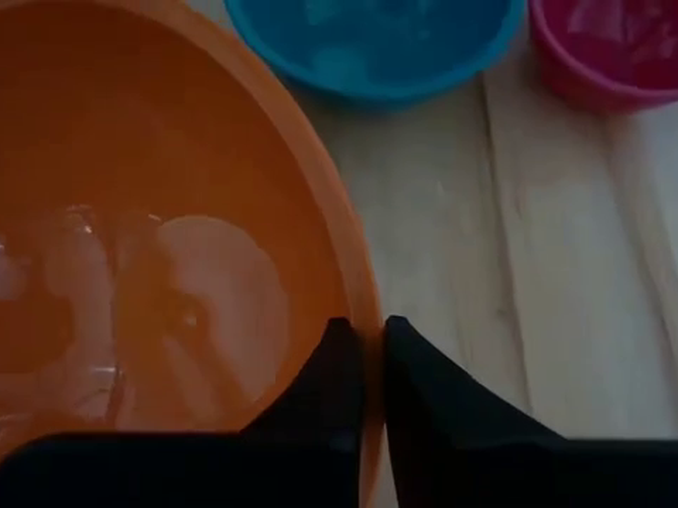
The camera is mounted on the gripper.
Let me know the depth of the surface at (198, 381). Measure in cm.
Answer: Around 15.6 cm.
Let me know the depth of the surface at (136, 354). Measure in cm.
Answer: Around 16.3 cm.
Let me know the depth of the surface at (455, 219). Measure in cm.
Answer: Around 26.9 cm.
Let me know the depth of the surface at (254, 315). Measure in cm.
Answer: Around 15.2 cm.
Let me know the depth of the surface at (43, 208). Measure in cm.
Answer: Around 16.9 cm.
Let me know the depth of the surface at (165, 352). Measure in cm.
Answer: Around 16.0 cm.
